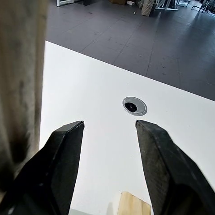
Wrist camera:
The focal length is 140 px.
Which is nearer to us in this shot, pixel 160,110 or pixel 110,148? -> pixel 110,148
Between pixel 169,86 and pixel 68,93, which is further from where the shot was taken? -> pixel 169,86
How much distance lies between pixel 110,148 and the round grommet at 135,106, point to point? -> 0.128 m
